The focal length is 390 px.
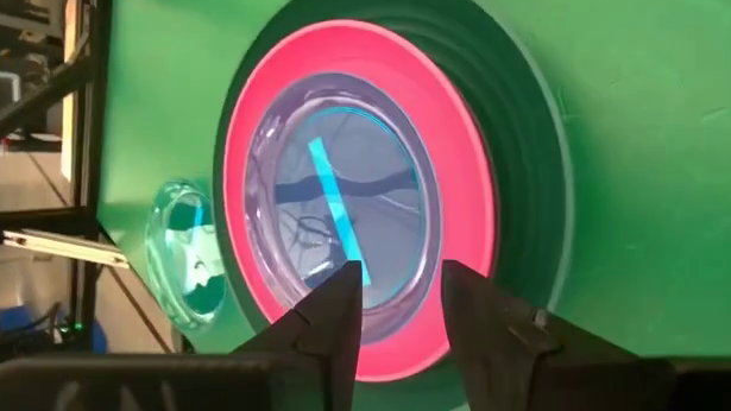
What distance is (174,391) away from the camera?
0.036 metres

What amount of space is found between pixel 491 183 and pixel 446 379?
0.323ft

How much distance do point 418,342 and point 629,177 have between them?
0.378ft

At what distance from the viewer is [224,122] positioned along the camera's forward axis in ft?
0.899

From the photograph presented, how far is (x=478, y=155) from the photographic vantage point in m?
0.151

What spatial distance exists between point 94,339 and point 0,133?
1.229 ft

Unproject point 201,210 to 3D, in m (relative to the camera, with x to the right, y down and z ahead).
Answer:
(-0.156, 0.005, 0.370)

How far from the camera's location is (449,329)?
0.099m

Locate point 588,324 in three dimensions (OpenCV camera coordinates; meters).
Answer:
(0.101, 0.054, 0.173)

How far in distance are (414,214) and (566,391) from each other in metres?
0.150

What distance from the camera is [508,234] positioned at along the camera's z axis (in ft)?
0.541

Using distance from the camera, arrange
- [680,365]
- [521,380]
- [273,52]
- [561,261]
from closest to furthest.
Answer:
1. [680,365]
2. [521,380]
3. [561,261]
4. [273,52]

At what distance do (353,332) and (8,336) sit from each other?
0.759 meters

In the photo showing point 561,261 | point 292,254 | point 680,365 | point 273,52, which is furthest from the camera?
point 292,254

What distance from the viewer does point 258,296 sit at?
0.856 feet

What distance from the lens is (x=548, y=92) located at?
14.6 cm

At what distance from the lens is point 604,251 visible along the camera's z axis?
168mm

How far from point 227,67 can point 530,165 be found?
275 millimetres

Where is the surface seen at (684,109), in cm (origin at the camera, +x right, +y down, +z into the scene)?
(12.2, -3.7, 14.7)

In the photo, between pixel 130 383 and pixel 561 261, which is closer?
pixel 130 383

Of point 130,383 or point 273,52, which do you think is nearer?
point 130,383

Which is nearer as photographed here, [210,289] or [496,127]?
[496,127]

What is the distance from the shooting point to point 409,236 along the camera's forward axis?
20.4cm
